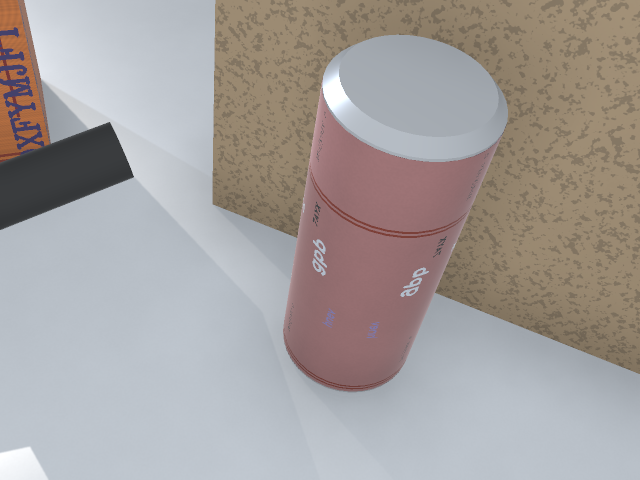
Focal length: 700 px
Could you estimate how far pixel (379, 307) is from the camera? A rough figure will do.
The camera is 0.23 m from pixel (379, 307).
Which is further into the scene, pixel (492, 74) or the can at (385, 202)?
The more distant is pixel (492, 74).
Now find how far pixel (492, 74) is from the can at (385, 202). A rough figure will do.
That's roughly 0.07 m.
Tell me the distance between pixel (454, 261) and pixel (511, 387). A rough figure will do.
Straight line: 0.06 m.
